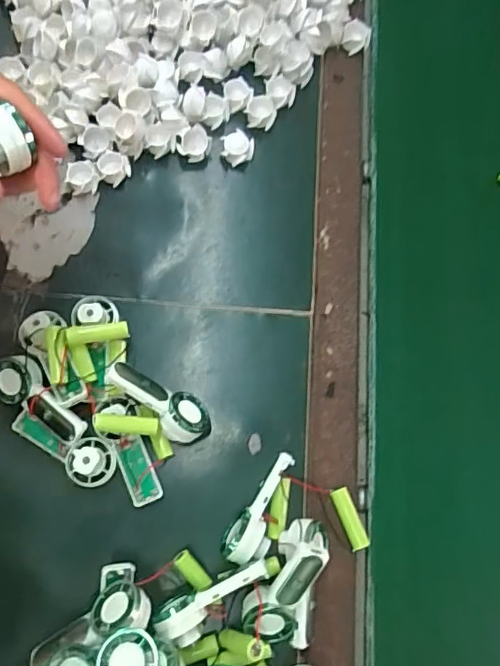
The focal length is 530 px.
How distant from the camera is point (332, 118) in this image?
0.575m

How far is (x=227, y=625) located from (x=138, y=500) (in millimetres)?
122

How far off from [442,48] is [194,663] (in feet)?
2.854

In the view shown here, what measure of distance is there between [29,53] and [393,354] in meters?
0.496

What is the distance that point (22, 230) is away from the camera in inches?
20.81

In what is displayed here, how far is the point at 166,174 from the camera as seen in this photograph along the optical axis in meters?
0.541

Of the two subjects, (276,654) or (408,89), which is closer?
(276,654)

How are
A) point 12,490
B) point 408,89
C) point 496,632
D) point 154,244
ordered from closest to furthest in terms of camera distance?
point 12,490
point 154,244
point 496,632
point 408,89

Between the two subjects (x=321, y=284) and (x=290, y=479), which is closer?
(x=290, y=479)

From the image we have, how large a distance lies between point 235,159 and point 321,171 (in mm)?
88

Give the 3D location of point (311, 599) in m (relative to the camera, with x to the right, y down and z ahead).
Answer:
(0.048, 0.208, 0.408)

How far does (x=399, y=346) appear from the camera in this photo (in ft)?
2.013

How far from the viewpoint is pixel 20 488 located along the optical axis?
451mm

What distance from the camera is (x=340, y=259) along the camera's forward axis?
0.523 meters

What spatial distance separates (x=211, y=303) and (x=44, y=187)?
7.83 inches

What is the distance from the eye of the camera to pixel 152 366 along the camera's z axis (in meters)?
0.481

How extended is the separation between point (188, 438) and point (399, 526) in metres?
0.329

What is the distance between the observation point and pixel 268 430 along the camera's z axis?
1.533ft

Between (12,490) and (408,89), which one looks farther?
(408,89)

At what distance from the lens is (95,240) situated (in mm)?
514

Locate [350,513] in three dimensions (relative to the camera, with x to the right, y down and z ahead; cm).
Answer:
(8.3, 15.0, 43.9)

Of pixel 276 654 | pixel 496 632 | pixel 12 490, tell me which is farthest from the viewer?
pixel 496 632

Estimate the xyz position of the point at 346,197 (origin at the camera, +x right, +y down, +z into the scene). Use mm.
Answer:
(96, -134, 544)
